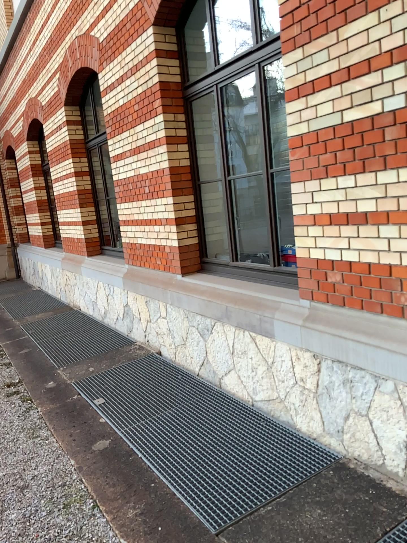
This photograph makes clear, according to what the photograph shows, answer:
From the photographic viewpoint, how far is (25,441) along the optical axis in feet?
11.2

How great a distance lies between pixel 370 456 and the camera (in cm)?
255

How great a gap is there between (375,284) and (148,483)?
175 centimetres

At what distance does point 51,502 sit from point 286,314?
6.12 feet

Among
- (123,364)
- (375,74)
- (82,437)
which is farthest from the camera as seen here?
(123,364)

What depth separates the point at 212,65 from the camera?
153 inches

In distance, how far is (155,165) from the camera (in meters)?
4.61

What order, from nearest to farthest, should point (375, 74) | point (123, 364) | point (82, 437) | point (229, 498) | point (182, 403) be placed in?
1. point (375, 74)
2. point (229, 498)
3. point (82, 437)
4. point (182, 403)
5. point (123, 364)

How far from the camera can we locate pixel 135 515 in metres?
2.42

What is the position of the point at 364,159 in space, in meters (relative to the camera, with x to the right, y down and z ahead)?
(0.86, -0.56, 2.38)

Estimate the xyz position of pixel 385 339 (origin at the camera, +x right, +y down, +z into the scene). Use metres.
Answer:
(0.99, 0.40, 2.43)

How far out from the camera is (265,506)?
2.34 m

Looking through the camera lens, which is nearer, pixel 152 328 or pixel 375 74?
pixel 375 74

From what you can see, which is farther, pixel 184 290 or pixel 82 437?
pixel 184 290

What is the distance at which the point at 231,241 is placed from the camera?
462 cm

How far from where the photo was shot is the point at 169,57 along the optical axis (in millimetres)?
4281

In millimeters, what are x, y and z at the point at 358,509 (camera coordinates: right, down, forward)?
(770, 1203, 2223)

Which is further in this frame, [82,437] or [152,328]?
[152,328]

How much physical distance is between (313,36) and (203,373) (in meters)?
2.85

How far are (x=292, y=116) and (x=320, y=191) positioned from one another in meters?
0.50

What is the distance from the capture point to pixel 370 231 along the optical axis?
2.44 meters

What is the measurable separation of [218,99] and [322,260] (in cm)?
237

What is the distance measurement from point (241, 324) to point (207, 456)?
103 cm
